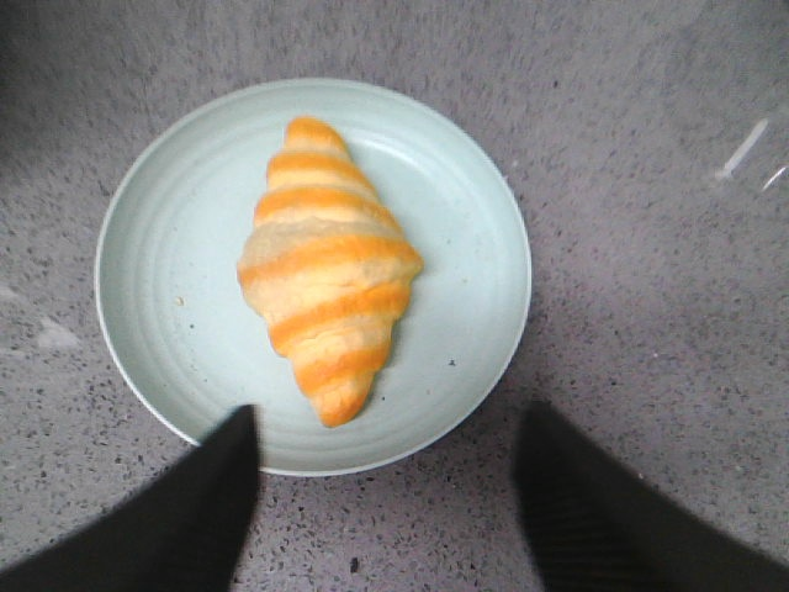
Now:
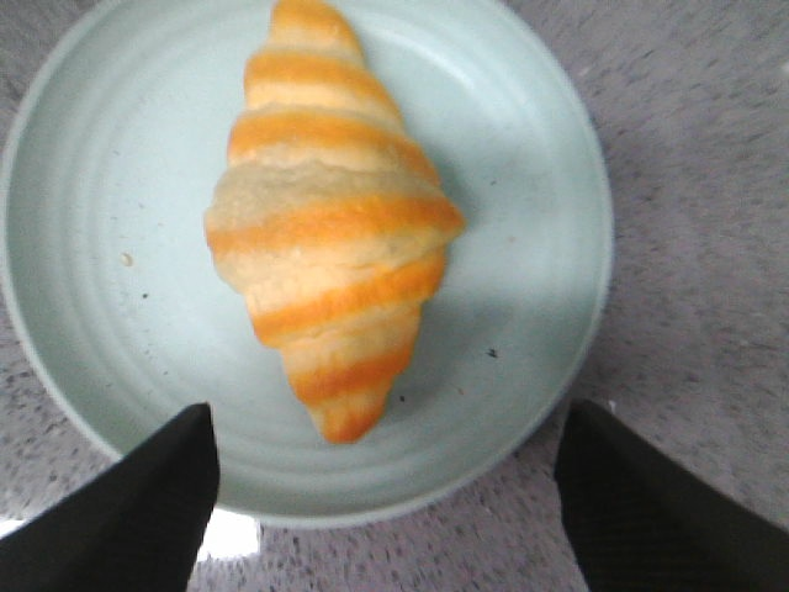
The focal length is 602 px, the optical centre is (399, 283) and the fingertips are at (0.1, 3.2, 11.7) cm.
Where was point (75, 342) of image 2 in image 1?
[142, 357]
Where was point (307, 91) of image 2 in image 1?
[309, 175]
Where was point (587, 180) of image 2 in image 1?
[515, 234]
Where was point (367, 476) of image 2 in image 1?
[355, 451]
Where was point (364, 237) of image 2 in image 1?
[346, 263]
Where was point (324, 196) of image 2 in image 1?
[318, 237]
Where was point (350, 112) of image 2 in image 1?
[338, 187]
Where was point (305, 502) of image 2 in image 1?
[307, 466]
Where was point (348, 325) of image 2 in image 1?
[336, 328]
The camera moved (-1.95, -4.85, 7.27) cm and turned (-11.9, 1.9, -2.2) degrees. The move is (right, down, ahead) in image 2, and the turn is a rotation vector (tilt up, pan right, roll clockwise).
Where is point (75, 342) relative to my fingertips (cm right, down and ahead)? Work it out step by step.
In image 1: (142, 357)
Lens distortion: small
With the camera's turn undone = (142, 357) rotated by (11.9, -1.9, 2.2) degrees = (118, 221)
Parallax in y = 221 - 342 = -121 px
Pixels from centre = 221 - 283 = -62 px
Depth = (focal length · move down - pixels from centre · move ahead) / parallax = (602 · (-4.85) - (-62) · 7.27) / (-121) = (-2919.7 - (-450.74)) / (-121) = -2468.96 / (-121) = 20.4 cm
Right of the camera ≈ -10.8 cm
Down from the camera ≈ 2.0 cm
From the fingertips = (right, down, depth) - fingertips = (-10.8, 2.0, 20.4) - (0.1, 3.2, 11.7) = (-10.9, -1.2, 8.7) cm
Is that point where the fingertips would close? no
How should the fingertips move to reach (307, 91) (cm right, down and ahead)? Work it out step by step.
In image 1: (309, 175)
Lens distortion: small
With the camera's turn undone = (309, 175) rotated by (11.9, -1.9, 2.2) degrees = (289, 34)
Parallax in y = 34 - 91 = -57 px
Pixels from centre = 34 - 283 = -249 px
Depth = (focal length · move down - pixels from centre · move ahead) / parallax = (602 · (-4.85) - (-249) · 7.27) / (-57) = (-2919.7 - (-1810.23)) / (-57) = -1109.47 / (-57) = 19.5 cm
Right of the camera = (x - centre x) · depth / focal length = (307 - 399) · 19.5 / 602 = -3.0 cm
Down from the camera = (y - centre y) · depth / focal length = (91 - 283) · 19.5 / 602 = -6.2 cm
From the fingertips = (right, down, depth) - fingertips = (-3.0, -6.2, 19.5) - (0.1, 3.2, 11.7) = (-3.1, -9.4, 7.8) cm
Is that point where the fingertips would close? no
